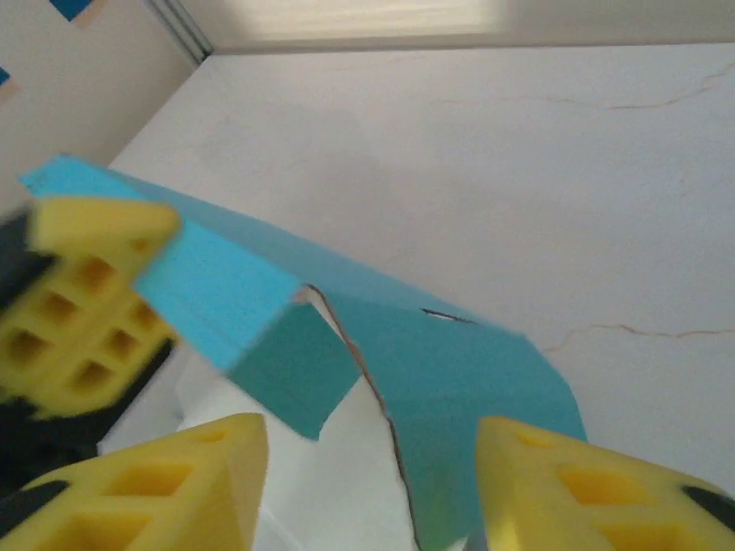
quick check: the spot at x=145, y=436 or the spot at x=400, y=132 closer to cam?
the spot at x=145, y=436

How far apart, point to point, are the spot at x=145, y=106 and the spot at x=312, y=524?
around 69.8 cm

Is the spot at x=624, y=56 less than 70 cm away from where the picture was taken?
yes

